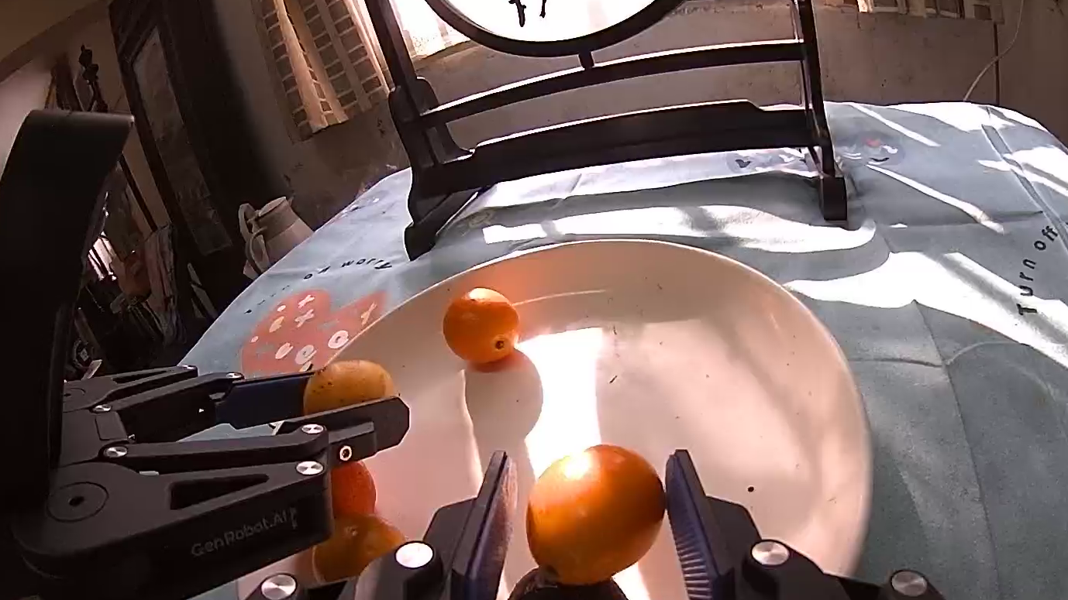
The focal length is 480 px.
Which is farther away in this picture, the orange fruit at (598, 504) or the white plate?
1) the orange fruit
2) the white plate
2) the white plate
1.8 cm wide hole, the orange fruit at (598, 504) pass or not
1) Yes
2) No
2) No
